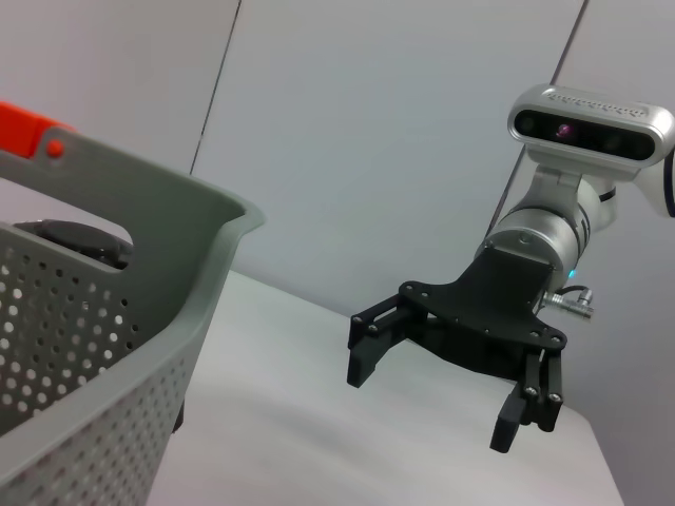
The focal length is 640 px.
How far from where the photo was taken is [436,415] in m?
0.623

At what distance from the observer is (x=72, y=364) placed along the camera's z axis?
1.157ft

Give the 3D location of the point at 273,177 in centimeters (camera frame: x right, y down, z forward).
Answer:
(-7.4, -10.4, 83.5)

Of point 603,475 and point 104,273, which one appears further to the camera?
point 603,475

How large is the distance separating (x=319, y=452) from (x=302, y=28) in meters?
0.531

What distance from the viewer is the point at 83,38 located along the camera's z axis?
33.24 inches

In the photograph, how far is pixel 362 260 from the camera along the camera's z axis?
2.729 ft

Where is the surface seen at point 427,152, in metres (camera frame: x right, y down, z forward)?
(0.119, -0.130, 0.794)

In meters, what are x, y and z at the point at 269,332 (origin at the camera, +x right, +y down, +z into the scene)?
(-0.065, 0.080, 0.677)

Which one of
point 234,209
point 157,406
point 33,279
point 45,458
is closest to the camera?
point 45,458

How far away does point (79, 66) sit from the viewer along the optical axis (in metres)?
0.852

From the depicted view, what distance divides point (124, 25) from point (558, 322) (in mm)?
663

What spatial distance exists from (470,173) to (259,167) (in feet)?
0.880

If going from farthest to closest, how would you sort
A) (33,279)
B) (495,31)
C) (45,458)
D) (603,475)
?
(495,31) > (603,475) > (33,279) > (45,458)

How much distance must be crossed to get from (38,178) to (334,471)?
28.3 cm

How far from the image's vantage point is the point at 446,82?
77.6 cm

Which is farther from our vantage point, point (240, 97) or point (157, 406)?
point (240, 97)

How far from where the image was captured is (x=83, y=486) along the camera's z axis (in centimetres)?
20.3

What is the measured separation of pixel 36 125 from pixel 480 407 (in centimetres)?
51.9

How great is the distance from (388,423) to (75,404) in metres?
0.435

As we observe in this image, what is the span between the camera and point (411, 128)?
793 mm

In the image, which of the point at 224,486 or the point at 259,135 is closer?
the point at 224,486

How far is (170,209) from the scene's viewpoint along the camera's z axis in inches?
12.79
